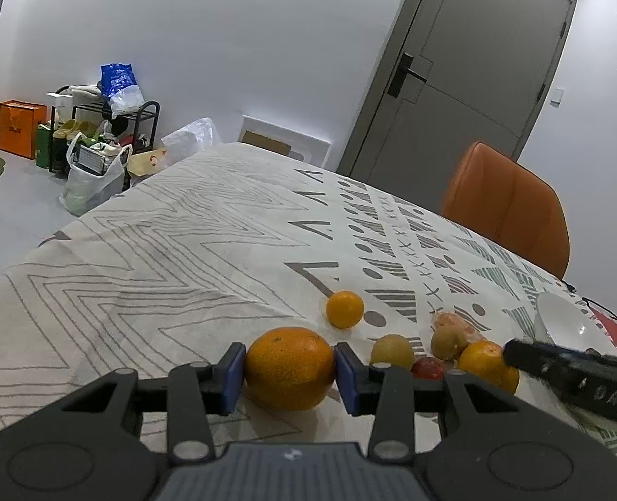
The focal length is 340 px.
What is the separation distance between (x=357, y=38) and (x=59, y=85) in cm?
174.9

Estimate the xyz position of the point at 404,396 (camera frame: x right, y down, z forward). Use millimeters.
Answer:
(26, 38, 82)

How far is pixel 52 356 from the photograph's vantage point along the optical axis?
0.404ft

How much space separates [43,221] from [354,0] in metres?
1.78

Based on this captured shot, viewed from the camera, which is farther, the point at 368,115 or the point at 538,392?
the point at 368,115

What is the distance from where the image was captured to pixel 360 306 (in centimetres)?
22.4

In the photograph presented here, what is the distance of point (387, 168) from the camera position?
169.4 cm

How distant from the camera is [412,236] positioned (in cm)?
40.6

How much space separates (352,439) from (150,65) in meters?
1.93

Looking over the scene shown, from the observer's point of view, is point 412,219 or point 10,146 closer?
point 412,219

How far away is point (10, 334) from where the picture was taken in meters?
0.12

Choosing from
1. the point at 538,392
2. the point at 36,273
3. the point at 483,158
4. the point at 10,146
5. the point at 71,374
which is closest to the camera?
the point at 71,374

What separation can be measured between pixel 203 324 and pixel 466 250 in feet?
1.26

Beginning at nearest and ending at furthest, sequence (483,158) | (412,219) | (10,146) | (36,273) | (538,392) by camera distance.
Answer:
(36,273) < (538,392) < (412,219) < (483,158) < (10,146)

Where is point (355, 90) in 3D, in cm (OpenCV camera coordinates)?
(23.6, -78.0, 153.1)

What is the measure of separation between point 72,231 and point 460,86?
176.6cm

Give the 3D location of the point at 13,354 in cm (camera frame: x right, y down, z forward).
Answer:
(-14.1, 4.8, 11.2)

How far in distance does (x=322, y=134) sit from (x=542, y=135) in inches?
45.99

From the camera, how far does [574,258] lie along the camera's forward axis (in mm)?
1047

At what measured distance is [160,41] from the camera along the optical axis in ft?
4.68

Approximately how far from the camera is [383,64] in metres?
1.45

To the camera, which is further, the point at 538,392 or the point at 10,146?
the point at 10,146

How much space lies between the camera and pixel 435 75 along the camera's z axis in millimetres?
1451
